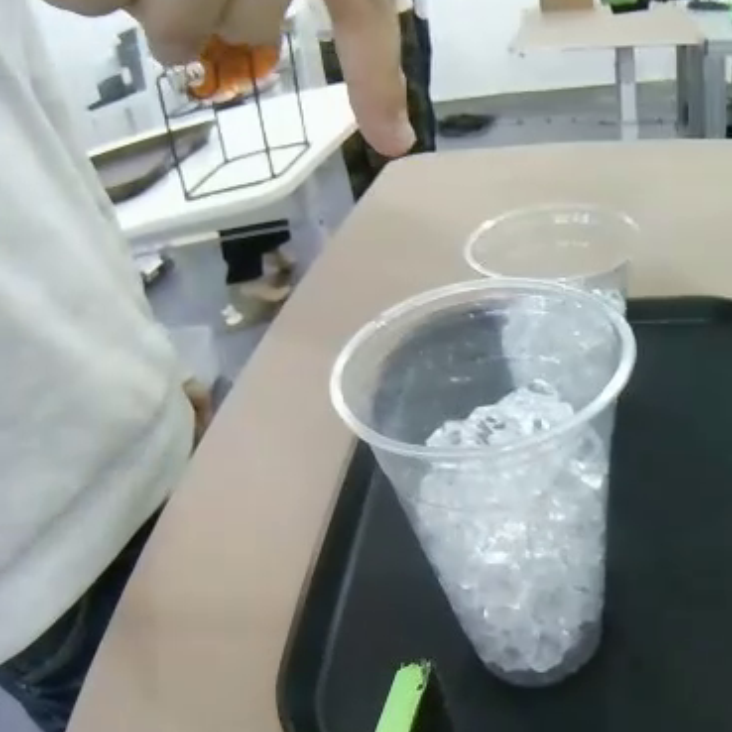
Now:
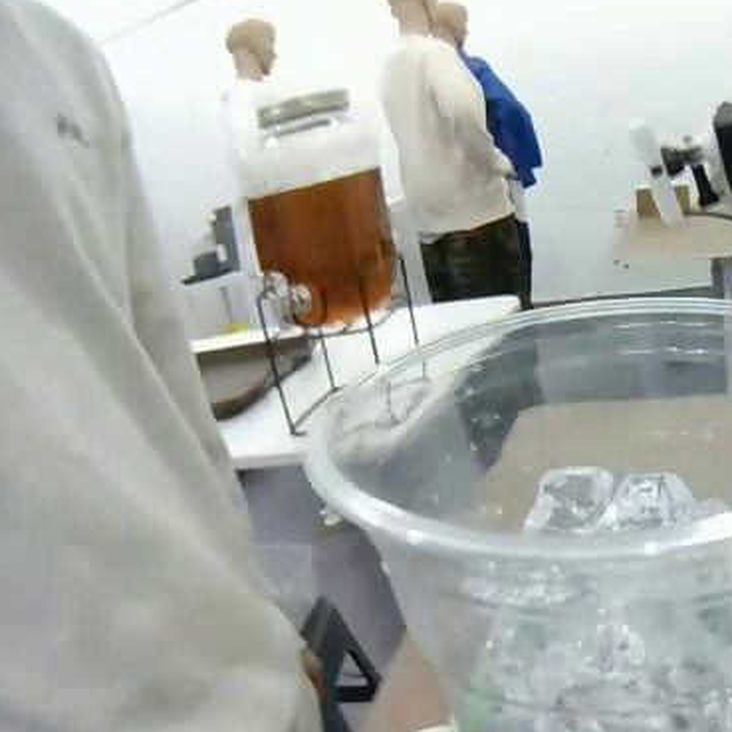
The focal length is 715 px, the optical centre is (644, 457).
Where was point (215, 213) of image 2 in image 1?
[119, 37]
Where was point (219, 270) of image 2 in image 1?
[124, 92]
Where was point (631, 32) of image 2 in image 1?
out of view
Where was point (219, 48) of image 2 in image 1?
out of view
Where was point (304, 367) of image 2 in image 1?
[201, 149]
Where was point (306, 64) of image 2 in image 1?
out of view
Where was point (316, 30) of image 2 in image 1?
out of view
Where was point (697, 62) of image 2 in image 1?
out of view
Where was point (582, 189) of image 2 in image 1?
out of view
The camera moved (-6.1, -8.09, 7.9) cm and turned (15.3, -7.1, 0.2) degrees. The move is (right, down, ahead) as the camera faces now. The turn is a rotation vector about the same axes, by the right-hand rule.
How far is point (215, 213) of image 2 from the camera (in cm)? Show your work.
In image 1: (119, 37)
Lens distortion: too large to triangulate
Depth by eye ≈ 345.7 cm
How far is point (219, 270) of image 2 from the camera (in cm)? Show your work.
In image 1: (124, 92)
Lens distortion: too large to triangulate
Depth by eye ≈ 327.9 cm
